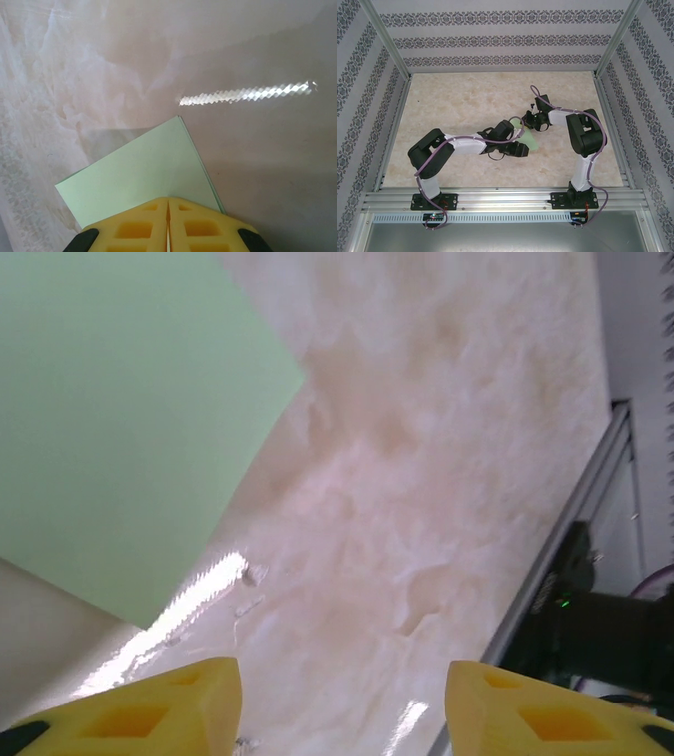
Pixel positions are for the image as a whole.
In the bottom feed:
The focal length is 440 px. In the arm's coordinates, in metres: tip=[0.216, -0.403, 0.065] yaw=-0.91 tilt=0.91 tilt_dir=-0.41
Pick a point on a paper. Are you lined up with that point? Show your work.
Paper: at (128, 418)
Going straight down, the gripper lands at: (210, 628)
Offset right in the picture ~ -0.023 m
Offset up in the picture ~ 0.058 m
Picture right, in the arm's axes = (cos(yaw), sin(yaw)) = (cos(-0.91), sin(-0.91)) = (0.614, -0.790)
Picture up, in the arm's axes = (-sin(yaw), cos(yaw)) = (0.790, 0.614)
Move = offset right * picture right + offset up * picture up = -0.023 * (0.614, -0.790) + 0.058 * (0.790, 0.614) = (0.032, 0.054) m
Goal = tip + move = (0.216, -0.403) + (0.032, 0.054) = (0.248, -0.349) m
Distance to move = sqrt(0.032**2 + 0.054**2) = 0.063 m
Lined up (within 0.02 m)? 0.063 >= 0.02, so no
